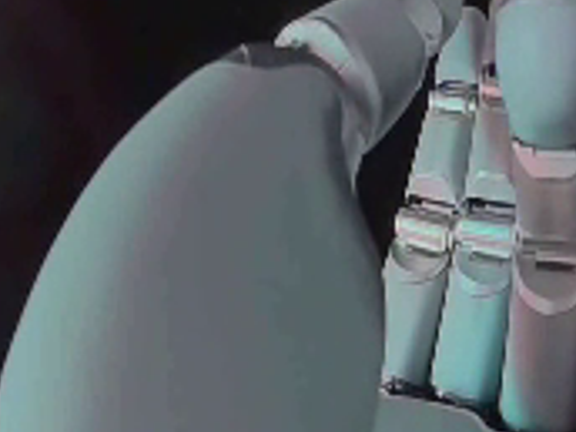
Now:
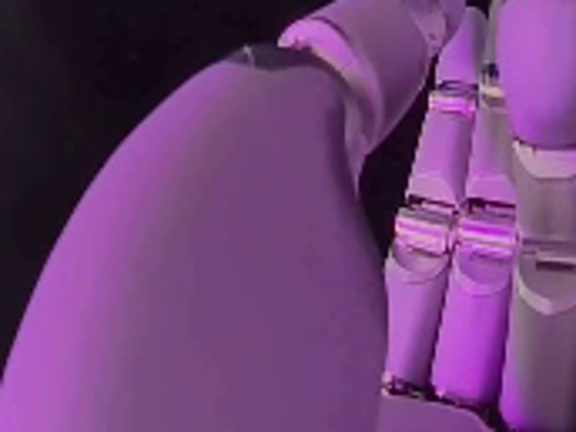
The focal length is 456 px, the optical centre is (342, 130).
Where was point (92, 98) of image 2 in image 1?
[97, 60]
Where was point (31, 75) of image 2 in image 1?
[36, 43]
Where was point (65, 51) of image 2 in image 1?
[69, 17]
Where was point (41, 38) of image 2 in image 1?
[45, 6]
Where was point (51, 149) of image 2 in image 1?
[59, 114]
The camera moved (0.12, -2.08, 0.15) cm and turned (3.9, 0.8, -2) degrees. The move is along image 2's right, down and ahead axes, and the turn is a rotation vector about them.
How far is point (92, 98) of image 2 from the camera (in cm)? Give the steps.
In image 1: (97, 60)
Lens distortion: too large to triangulate
Estimated depth ≈ 80.4 cm
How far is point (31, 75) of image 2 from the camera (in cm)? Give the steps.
In image 1: (36, 43)
Lens distortion: too large to triangulate
Estimated depth ≈ 85.8 cm
